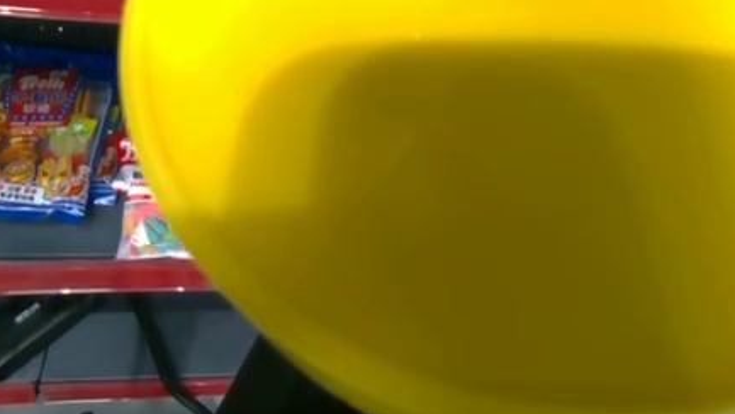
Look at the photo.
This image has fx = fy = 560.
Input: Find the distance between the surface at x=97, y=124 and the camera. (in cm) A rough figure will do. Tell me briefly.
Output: Seen from the camera, the surface at x=97, y=124 lies at a depth of 69 centimeters.
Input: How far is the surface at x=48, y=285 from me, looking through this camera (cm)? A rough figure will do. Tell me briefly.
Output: Along the camera's viewing axis, the surface at x=48, y=285 is 66 centimeters out.
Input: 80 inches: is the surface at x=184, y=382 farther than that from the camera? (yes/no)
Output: no
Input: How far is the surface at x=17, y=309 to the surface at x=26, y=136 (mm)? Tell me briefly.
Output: The estimated distance from the surface at x=26, y=136 to the surface at x=17, y=309 is 413 millimeters.
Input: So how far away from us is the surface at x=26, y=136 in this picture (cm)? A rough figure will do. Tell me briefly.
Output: From where the picture was taken, the surface at x=26, y=136 is about 67 centimeters away.
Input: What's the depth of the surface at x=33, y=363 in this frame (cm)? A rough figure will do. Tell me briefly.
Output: The surface at x=33, y=363 has a depth from the camera of 95 centimeters.
